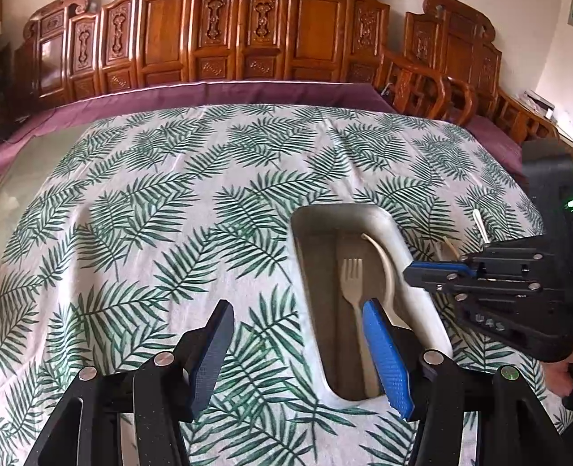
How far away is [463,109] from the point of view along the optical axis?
2.596 feet

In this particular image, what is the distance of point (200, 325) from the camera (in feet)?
0.845

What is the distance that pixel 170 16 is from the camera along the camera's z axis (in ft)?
2.906

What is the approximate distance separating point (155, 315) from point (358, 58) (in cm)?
132.3

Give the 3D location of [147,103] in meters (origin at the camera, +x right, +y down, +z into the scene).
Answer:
(-0.547, -0.500, 0.891)

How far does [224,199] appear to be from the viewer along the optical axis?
38.3 centimetres

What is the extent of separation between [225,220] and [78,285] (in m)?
0.213

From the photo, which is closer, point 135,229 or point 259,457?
point 259,457

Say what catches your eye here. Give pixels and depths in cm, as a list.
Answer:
- leaf-print tabletop (120, 208): 35.3 cm

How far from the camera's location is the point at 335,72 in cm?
113.1

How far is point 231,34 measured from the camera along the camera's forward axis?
0.983 m

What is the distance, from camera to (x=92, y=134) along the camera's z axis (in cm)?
51.2

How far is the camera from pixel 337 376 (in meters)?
0.231

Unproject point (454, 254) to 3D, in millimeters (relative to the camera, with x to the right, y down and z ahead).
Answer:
(243, 30, 346)

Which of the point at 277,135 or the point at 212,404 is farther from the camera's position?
the point at 277,135

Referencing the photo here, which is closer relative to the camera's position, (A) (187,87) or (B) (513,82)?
(A) (187,87)

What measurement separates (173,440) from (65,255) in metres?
0.366

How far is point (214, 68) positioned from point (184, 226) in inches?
41.72
